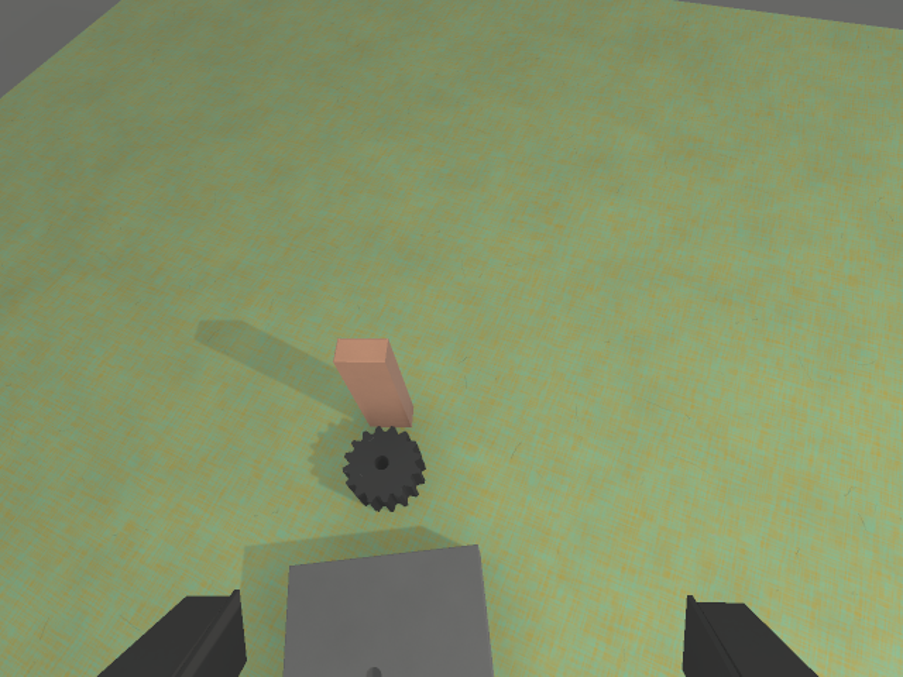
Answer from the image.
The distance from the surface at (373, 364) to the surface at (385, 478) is 82 mm.
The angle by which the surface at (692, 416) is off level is 0 deg.
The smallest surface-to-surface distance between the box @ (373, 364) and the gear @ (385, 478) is 8 mm.
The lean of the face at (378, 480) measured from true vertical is 90 deg.
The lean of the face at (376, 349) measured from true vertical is 90 deg.
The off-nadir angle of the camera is 32 deg.
